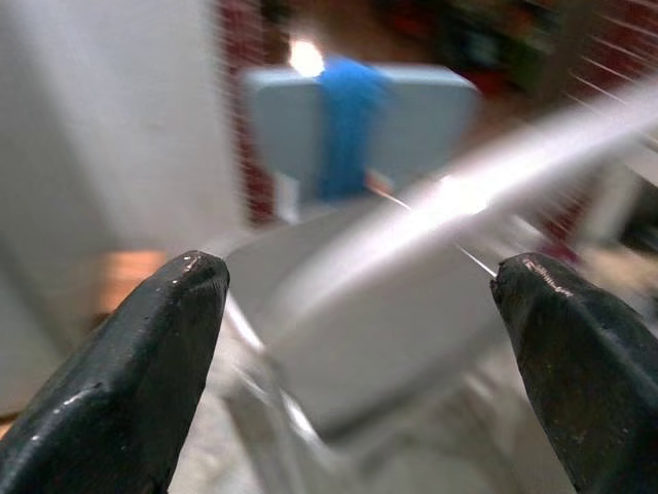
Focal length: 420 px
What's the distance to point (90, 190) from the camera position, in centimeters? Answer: Approximately 85.1 cm
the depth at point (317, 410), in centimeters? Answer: Approximately 45.3 cm
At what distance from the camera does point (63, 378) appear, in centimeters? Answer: Approximately 5.8 cm
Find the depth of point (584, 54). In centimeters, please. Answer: Approximately 100.2 cm
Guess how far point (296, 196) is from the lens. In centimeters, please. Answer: Approximately 76.4 cm
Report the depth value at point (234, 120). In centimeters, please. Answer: Approximately 83.3 cm
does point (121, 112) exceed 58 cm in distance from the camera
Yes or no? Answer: Yes
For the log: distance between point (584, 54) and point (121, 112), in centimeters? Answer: Approximately 106.2 cm
